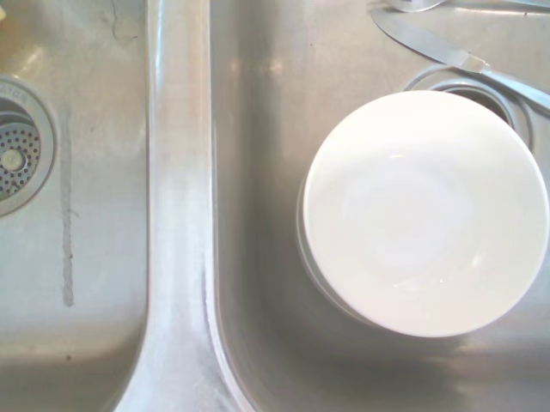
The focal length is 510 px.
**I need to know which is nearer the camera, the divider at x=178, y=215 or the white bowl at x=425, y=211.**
the divider

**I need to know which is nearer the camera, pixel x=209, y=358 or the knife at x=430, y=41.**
pixel x=209, y=358

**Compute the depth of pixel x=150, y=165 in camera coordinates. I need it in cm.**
23.4 cm

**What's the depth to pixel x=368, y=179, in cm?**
35.4 cm

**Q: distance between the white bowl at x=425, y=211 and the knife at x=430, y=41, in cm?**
17.6 cm

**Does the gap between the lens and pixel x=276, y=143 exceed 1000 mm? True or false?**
false

